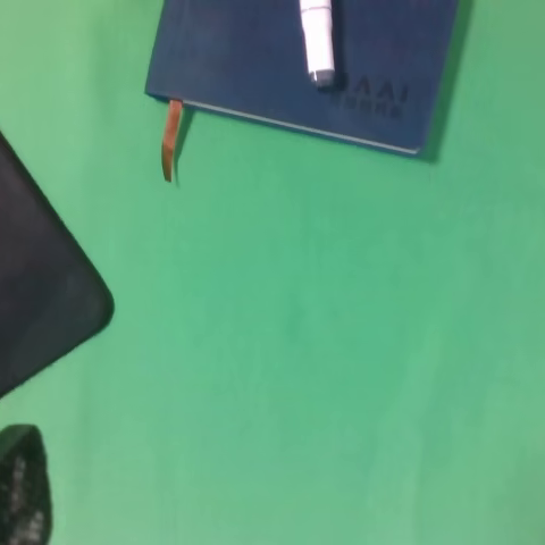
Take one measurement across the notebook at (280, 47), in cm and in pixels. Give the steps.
True span ≈ 16.1 cm
Edges: (159, 24), (441, 79)
Span in pixels = √((441 - 159)² + (79 - 24)²) = 287 px
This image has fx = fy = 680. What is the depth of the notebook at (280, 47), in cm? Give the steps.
Depth = focal length × true span / span in pixels = 680 × 16.1 / 287 = 38.1 cm
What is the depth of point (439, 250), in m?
0.39
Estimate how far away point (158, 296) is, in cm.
39.7
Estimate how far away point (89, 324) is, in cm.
39.3
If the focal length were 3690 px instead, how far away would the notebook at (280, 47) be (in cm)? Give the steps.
Depth = focal length × true span / span in pixels = 3690 × 16.1 / 287 = 207.0 cm
